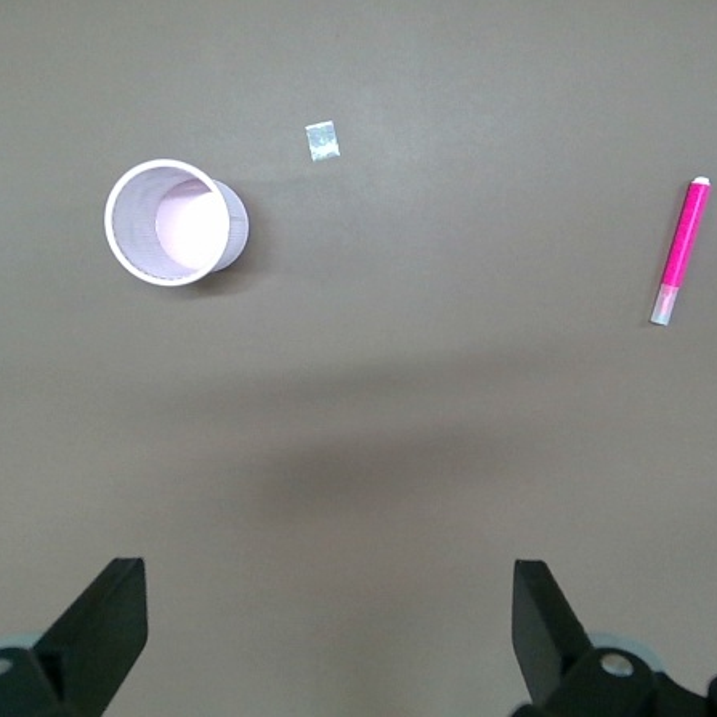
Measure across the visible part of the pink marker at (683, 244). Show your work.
Physical span ≈ 13.2 cm
Edges: (659, 325), (703, 177)
Span in the image = √((703 - 659)² + (325 - 177)²) = 154 px
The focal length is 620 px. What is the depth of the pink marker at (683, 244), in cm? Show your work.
Distance = focal length × physical span / span in the image = 620 × 13.2 / 154 = 53.1 cm
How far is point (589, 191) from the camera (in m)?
0.540
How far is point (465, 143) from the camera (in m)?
0.531
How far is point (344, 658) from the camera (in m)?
0.610
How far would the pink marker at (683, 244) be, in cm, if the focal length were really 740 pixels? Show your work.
Distance = focal length × physical span / span in the image = 740 × 13.2 / 154 = 63.4 cm
